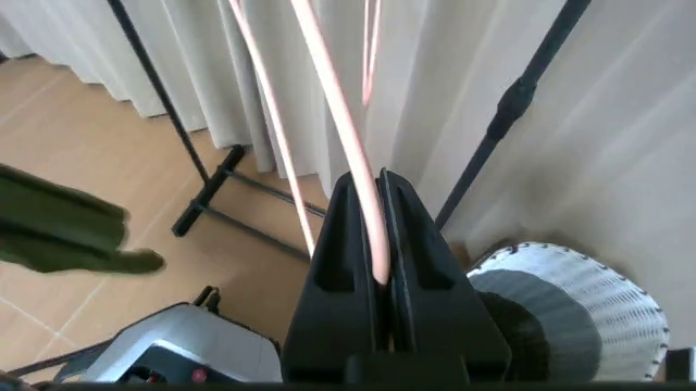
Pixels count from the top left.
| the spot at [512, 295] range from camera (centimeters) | 96.1 |
